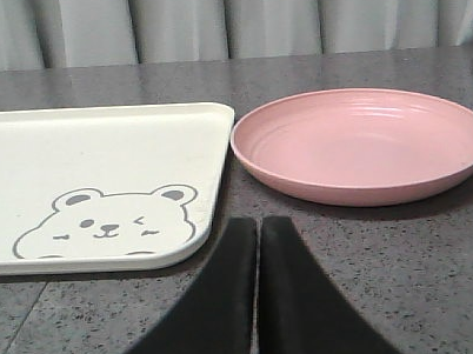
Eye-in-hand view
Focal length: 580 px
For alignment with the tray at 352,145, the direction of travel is right.
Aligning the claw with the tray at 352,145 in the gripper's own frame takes 81 mm right and 126 mm down.
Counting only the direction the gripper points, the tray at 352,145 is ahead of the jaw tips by 339 mm.
